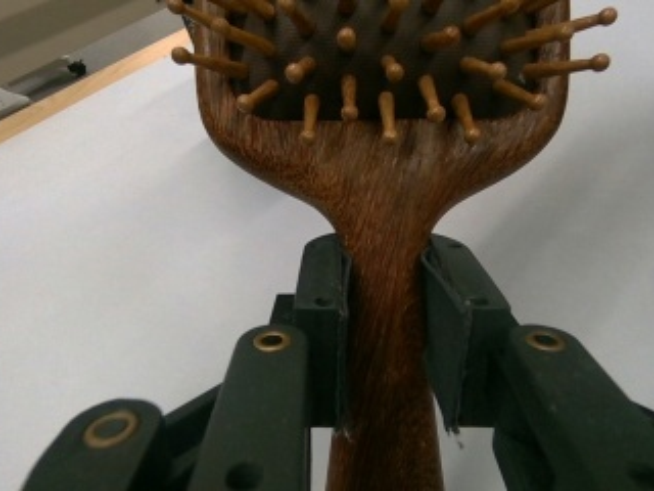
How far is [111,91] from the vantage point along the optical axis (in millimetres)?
385

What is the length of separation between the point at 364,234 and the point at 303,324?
0.02 meters

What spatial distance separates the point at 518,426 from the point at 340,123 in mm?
60

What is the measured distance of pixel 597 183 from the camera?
0.22 meters

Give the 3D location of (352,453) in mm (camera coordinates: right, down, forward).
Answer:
(5, 39, 84)

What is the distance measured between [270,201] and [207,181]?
1.98 inches

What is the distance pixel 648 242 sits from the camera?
0.19m

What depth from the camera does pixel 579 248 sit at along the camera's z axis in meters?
0.20

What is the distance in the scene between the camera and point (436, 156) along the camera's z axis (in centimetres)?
8.4

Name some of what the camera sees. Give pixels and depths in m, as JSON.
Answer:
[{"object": "handle", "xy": [385, 338], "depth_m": 0.084}]

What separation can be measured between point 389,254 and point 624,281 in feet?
0.49

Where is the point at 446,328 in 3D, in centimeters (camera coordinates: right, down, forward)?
(2.1, 1.4, 7.7)

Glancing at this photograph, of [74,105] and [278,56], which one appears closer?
[278,56]

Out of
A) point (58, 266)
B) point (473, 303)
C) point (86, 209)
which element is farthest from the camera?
point (86, 209)

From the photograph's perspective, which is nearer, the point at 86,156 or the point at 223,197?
the point at 223,197

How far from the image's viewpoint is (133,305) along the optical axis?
0.726 feet

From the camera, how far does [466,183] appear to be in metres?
0.09

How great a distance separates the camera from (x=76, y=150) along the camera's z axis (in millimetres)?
329
